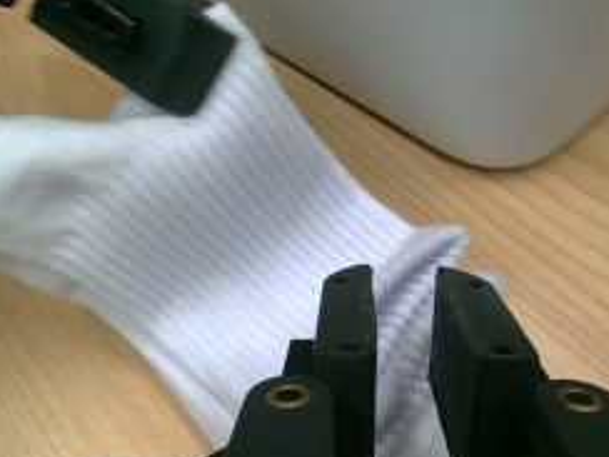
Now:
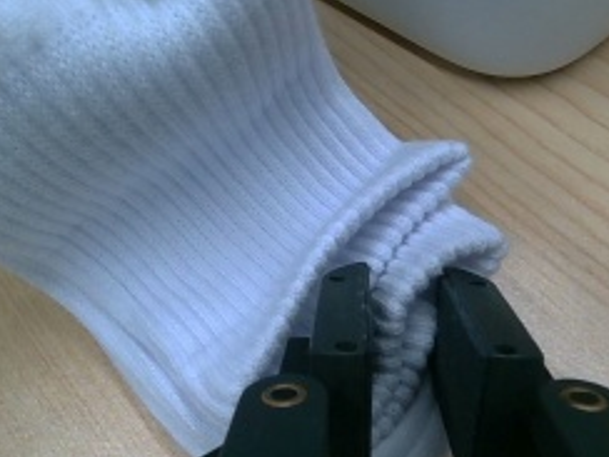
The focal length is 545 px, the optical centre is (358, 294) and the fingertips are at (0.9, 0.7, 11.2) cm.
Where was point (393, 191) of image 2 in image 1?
[407, 266]
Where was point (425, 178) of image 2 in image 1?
[431, 251]
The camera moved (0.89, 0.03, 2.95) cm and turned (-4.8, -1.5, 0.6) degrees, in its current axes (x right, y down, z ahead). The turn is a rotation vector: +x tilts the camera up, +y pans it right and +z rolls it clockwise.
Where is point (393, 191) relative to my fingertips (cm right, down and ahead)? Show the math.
Match in image 1: (407, 266)
Lens distortion: small
Corrected for the turn = (407, 266) rotated by (4.8, 1.5, -0.6) degrees = (421, 219)
Shift in x = 421 − 393 = 28 px
Pixels from centre = 421 − 358 = 63 px
Depth = (focal length × move right − pixels from centre × move ahead) / shift = (545 × 0.89 − 63 × 2.95) / 28 = (485.05 − 185.85) / 28 = 299.2 / 28 = 10.7 cm
Right of the camera = (x − centre x) × depth / focal length = (393 − 358) × 10.7 / 545 = 0.7 cm
Down from the camera = (y − centre y) × depth / focal length = (191 − 294) × 10.7 / 545 = -2.0 cm
Offset = (right, down, depth) − fingertips = (0.7, -2.0, 10.7) − (0.9, 0.7, 11.2) = (-0.2, -2.7, -0.5) cm
Would closing now pinch that exact spot? no
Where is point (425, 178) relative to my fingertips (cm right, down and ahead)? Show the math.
Match in image 1: (431, 251)
Lens distortion: small
Corrected for the turn = (431, 251) rotated by (4.8, 1.5, -0.6) degrees = (446, 204)
Shift in y = 204 − 178 = 26 px
Pixels from centre = 204 − 294 = -90 px
Depth = (focal length × move down − pixels from centre × move ahead) / shift = (545 × 0.03 − (-90) × 2.95) / 26 = (16.35 − (-265.5)) / 26 = 281.85 / 26 = 10.8 cm
Right of the camera = (x − centre x) × depth / focal length = (425 − 358) × 10.8 / 545 = 1.3 cm
Down from the camera = (y − centre y) × depth / focal length = (178 − 294) × 10.8 / 545 = -2.3 cm
Offset = (right, down, depth) − fingertips = (1.3, -2.3, 10.8) − (0.9, 0.7, 11.2) = (0.4, -3.0, -0.4) cm
Would closing now pinch that exact spot? no
